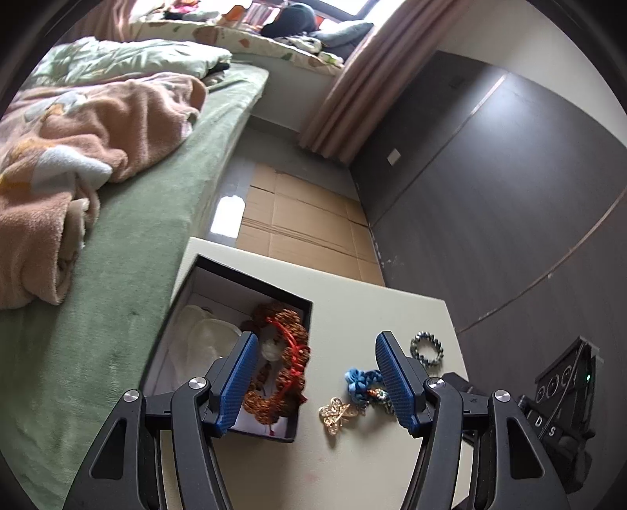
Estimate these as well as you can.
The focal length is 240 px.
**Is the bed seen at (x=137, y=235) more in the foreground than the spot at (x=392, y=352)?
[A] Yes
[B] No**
[B] No

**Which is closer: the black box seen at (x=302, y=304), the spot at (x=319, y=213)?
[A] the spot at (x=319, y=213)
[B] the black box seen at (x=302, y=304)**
[B] the black box seen at (x=302, y=304)

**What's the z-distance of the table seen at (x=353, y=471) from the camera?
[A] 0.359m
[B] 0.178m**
[B] 0.178m

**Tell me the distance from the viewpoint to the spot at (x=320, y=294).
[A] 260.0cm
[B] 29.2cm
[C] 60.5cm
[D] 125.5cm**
[B] 29.2cm

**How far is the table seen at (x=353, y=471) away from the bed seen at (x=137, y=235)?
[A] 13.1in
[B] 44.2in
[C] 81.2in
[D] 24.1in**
[A] 13.1in

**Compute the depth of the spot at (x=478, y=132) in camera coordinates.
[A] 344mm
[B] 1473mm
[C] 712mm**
[C] 712mm

